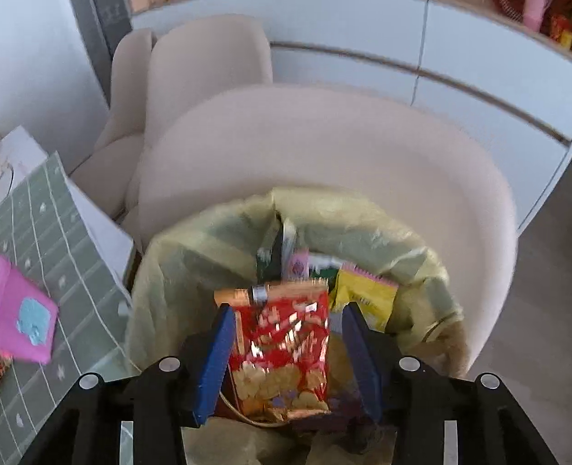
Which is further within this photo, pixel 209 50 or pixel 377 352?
pixel 209 50

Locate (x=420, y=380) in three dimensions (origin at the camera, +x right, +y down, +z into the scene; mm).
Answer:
(38, 41, 65)

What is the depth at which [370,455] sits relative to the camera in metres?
0.105

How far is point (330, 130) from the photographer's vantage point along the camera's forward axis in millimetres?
208

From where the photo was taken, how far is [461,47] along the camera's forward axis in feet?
1.394

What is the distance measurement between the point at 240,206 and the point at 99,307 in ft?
0.554

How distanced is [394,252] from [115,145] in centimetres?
126.5

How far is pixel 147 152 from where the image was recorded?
81.7cm

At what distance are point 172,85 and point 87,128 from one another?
165.5 centimetres

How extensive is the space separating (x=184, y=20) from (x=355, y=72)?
0.682m

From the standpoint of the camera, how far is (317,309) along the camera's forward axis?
0.165 m

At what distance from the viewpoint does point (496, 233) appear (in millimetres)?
179

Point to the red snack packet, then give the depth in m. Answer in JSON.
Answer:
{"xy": [281, 344], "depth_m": 0.156}

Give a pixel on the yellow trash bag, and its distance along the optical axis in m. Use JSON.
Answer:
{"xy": [378, 225], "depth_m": 0.202}

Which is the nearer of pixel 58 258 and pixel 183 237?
pixel 183 237

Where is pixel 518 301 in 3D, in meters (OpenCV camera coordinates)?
(1.029, 0.297, 0.907)

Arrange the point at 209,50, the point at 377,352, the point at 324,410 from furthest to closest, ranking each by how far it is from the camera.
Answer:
the point at 209,50 → the point at 324,410 → the point at 377,352

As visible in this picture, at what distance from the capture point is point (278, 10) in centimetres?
60.4

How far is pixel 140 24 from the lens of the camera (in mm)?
891
